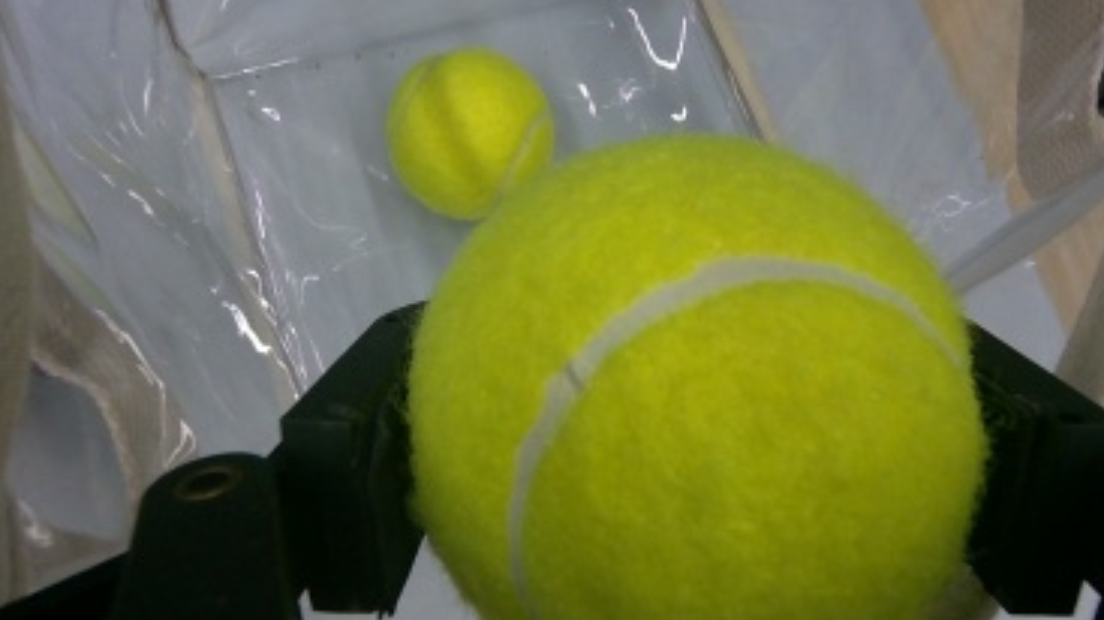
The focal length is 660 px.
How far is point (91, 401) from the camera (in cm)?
26.3
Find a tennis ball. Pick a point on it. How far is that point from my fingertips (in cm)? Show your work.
Where the fingertips would meet: pixel (664, 341), depth ≈ 11.2 cm
Tennis ball: pixel (470, 115), depth ≈ 23.8 cm
Forward = object depth − fingertip depth = 23.8 − 11.2 = 12.6 cm
Right of the fingertips ≈ -6.0 cm
Down from the fingertips ≈ -7.5 cm
Total distance = √(forward² + right² + down²) = √(12.6² + (-6.0)² + (-7.5)²) = 15.8 cm
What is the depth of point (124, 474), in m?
0.259
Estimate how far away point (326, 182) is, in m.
0.291
